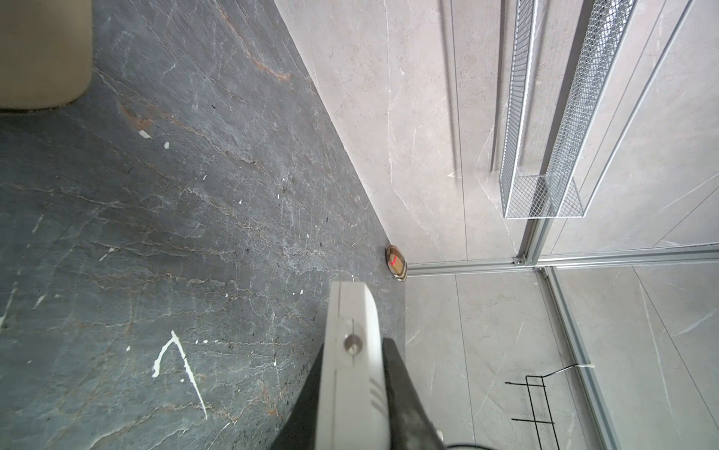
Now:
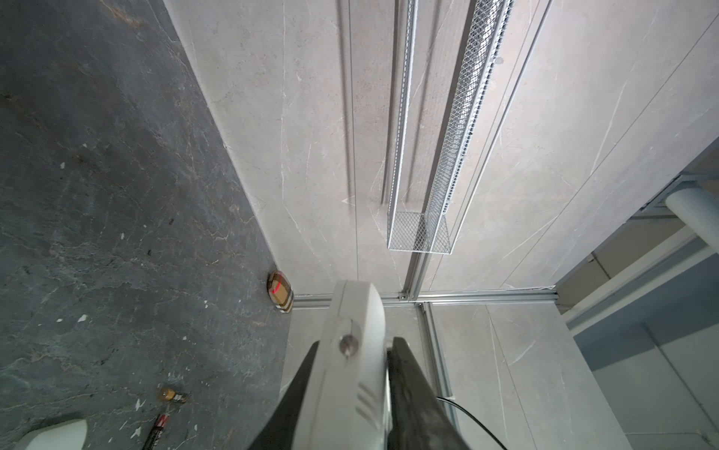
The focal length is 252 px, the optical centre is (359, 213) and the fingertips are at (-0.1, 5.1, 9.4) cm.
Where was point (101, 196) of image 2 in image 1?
[295, 211]
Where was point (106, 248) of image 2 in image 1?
[302, 245]
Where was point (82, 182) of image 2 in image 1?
[287, 204]
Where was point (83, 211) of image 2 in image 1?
[290, 223]
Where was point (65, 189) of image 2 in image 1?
[282, 211]
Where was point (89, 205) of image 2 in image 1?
[292, 219]
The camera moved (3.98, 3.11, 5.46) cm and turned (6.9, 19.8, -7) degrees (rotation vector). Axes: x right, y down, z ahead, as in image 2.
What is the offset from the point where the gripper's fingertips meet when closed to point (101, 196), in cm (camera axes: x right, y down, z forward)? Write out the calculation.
Same point in image 1: (295, 211)
Lens distortion: small
Without the rotation = (295, 211) rotated by (-6.9, -19.8, 7) degrees = (187, 229)
Disparity in x = 187 - 101 = 86 px
Pixels from centre = 187 - 359 = -172 px
Depth = (focal length * move right - pixels from centre * move ahead) / disparity = (252 * 3.98 - (-172) * 5.46) / 86 = (1002.96 - (-939.12)) / 86 = 1942.08 / 86 = 22.6 cm
Right of the camera = (x - centre x) * depth / focal length = (101 - 359) * 22.6 / 252 = -23.1 cm
Down from the camera = (y - centre y) * depth / focal length = (196 - 213) * 22.6 / 252 = -1.5 cm
Offset = (right, down, depth) - fingertips = (-23.1, -1.5, 22.6) - (-0.1, 5.1, 9.4) = (-23.0, -6.6, 13.2) cm
Between the fingers? no
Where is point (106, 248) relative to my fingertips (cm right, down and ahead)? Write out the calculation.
Same point in image 1: (302, 245)
Lens distortion: small
Without the rotation = (302, 245) rotated by (-6.9, -19.8, 7) degrees = (189, 270)
Disparity in x = 189 - 106 = 83 px
Pixels from centre = 189 - 359 = -170 px
Depth = (focal length * move right - pixels from centre * move ahead) / disparity = (252 * 3.98 - (-170) * 5.46) / 83 = (1002.96 - (-928.2)) / 83 = 1931.16 / 83 = 23.3 cm
Right of the camera ~ -23.5 cm
Down from the camera ~ 3.0 cm
Offset = (right, down, depth) - fingertips = (-23.5, 3.0, 23.3) - (-0.1, 5.1, 9.4) = (-23.4, -2.1, 13.9) cm
Between the fingers? no
